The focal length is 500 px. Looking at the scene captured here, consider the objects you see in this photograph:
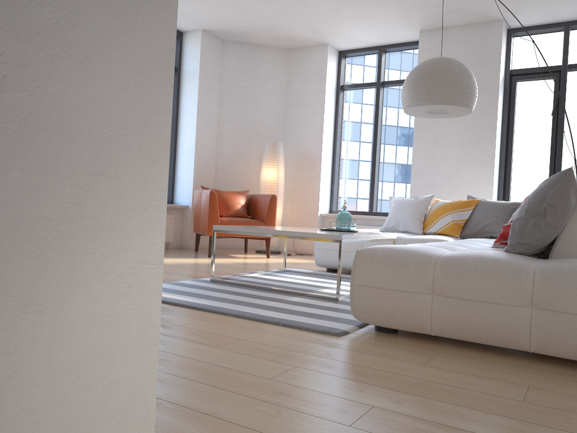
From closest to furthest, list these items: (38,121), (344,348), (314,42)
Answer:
(38,121)
(344,348)
(314,42)

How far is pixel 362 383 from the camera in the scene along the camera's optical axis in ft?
5.61

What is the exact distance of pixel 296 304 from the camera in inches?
120

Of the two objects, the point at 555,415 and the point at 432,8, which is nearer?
the point at 555,415

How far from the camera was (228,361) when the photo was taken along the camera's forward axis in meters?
1.87

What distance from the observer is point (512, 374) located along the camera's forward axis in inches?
75.6

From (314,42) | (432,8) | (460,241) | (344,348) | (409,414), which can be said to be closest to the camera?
(409,414)

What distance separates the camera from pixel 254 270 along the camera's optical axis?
4793mm

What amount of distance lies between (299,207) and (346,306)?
13.9ft

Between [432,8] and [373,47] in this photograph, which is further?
[373,47]

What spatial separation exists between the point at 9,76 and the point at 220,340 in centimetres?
173

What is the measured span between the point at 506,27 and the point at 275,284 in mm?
4542

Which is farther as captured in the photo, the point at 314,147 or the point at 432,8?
the point at 314,147

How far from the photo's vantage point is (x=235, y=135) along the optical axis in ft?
23.8

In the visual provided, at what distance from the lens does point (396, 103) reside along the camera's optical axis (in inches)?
276

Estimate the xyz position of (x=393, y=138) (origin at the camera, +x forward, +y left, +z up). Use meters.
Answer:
(7.04, -1.47, 1.09)

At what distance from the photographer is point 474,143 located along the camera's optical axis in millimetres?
6029

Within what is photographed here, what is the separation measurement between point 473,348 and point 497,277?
1.21ft

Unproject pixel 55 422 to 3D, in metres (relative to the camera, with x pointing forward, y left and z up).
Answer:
(0.65, 0.30, -0.27)

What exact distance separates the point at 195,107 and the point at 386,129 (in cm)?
268

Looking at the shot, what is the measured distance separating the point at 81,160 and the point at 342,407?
113 cm

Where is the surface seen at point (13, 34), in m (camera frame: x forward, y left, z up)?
(0.58, 0.32, 0.21)

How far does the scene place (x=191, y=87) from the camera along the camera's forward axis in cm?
685
